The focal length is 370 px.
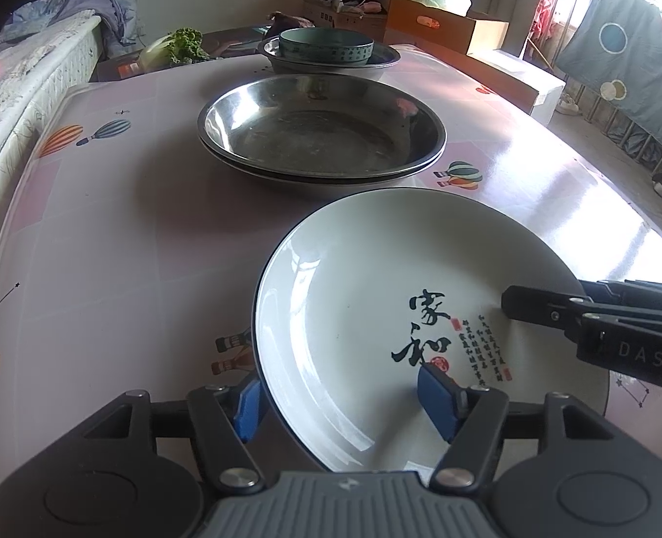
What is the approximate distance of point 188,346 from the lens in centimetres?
17.3

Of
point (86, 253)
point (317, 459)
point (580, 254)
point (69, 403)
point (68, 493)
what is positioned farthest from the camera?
point (580, 254)

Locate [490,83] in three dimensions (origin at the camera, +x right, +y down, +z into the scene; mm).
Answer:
(453, -541, 883)

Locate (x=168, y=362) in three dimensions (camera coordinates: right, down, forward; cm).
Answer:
(-8.2, 4.6, 16.6)

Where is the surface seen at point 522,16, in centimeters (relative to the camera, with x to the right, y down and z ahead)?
(76.0, -103.9, 106.3)

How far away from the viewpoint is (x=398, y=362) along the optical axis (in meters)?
0.170

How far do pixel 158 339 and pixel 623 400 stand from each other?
283 mm

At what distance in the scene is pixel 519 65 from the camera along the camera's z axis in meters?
0.948

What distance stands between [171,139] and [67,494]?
0.315 meters

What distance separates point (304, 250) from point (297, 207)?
0.077 meters

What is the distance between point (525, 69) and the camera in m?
0.932

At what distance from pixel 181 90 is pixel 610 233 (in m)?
0.494

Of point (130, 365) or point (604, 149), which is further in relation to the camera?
point (604, 149)

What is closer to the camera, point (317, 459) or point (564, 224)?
point (317, 459)

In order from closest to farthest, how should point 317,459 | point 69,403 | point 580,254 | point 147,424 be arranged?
point 147,424
point 317,459
point 69,403
point 580,254

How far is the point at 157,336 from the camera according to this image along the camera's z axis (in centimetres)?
17.4

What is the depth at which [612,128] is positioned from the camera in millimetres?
1730

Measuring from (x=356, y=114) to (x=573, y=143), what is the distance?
73.17 inches

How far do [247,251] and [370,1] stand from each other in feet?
5.478

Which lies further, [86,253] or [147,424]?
[86,253]

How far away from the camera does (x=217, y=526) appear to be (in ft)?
0.150

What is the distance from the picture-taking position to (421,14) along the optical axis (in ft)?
2.902

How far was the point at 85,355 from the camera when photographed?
0.161 meters
